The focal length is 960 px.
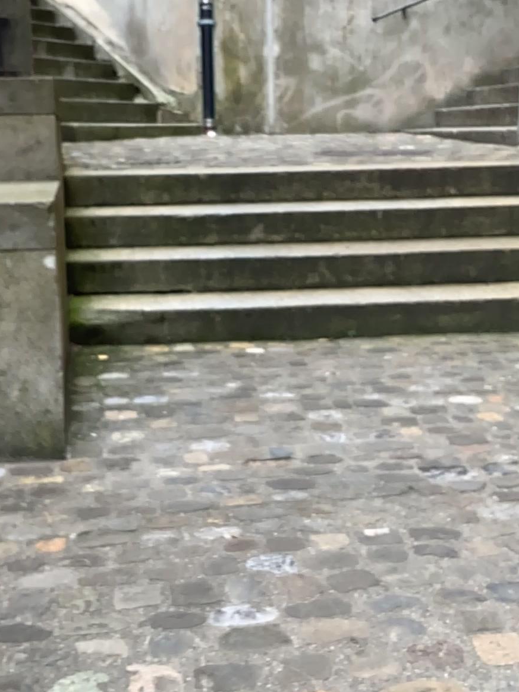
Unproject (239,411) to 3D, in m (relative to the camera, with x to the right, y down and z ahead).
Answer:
(-0.06, 0.19, 2.85)

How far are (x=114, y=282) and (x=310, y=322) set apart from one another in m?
0.82

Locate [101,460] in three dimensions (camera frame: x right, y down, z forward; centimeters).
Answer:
(-40, 29, 244)

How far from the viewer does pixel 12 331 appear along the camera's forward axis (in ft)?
7.79

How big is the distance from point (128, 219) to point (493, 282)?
5.26 ft

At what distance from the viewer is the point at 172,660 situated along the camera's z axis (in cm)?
154

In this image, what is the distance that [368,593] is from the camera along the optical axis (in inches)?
69.2

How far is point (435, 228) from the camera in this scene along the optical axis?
14.5 feet

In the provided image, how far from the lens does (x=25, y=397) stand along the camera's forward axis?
2421 millimetres

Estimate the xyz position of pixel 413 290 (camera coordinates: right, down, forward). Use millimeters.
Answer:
(641, -230, 4024)

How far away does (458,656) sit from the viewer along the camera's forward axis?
5.11ft

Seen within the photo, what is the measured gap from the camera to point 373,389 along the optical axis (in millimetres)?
3070

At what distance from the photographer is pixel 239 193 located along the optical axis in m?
4.49

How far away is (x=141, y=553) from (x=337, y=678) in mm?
555

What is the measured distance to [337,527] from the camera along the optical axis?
6.72 ft
